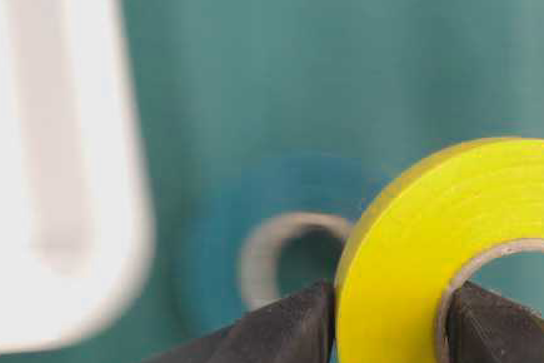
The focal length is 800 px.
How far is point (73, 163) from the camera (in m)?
0.24
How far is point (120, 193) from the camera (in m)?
0.20
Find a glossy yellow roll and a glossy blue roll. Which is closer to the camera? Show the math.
Glossy yellow roll: at (479, 202), depth ~ 14.2 cm
Glossy blue roll: at (310, 183), depth ~ 23.2 cm
Depths: 14.2 < 23.2
Answer: glossy yellow roll
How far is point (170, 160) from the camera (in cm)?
24.7
